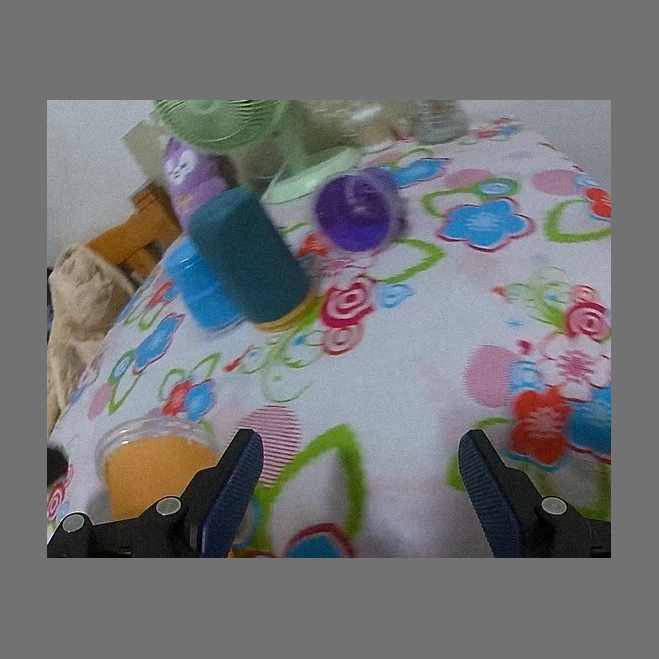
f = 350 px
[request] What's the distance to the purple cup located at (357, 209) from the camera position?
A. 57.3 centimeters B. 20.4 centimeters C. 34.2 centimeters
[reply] C.
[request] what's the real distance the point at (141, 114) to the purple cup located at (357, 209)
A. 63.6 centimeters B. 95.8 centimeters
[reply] A.
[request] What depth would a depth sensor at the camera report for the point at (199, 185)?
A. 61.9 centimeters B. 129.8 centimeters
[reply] A.
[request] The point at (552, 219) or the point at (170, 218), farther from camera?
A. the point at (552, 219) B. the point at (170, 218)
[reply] B.
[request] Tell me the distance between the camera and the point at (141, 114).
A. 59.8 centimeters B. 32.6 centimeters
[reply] A.
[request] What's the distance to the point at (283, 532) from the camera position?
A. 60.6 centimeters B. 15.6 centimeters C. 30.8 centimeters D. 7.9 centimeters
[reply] B.
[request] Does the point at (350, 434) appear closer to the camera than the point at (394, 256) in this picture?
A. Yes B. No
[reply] A.
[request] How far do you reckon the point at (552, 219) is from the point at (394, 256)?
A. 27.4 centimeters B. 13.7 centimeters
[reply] B.
